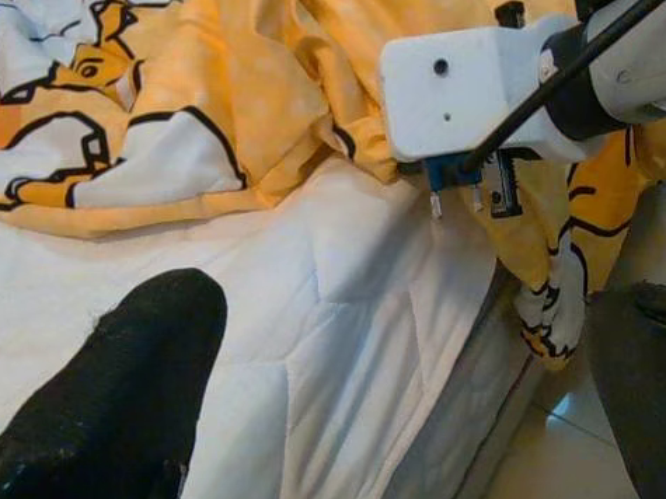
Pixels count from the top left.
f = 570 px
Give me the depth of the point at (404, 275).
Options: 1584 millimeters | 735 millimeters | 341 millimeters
341 millimeters
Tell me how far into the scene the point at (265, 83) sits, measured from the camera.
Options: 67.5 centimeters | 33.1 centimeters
33.1 centimeters
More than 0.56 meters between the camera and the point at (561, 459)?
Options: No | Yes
Yes
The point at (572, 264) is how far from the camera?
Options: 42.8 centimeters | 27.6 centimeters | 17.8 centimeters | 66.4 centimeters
42.8 centimeters
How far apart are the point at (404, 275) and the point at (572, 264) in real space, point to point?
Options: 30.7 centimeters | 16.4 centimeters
16.4 centimeters
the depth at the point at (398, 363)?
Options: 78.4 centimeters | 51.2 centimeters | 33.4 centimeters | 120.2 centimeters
33.4 centimeters
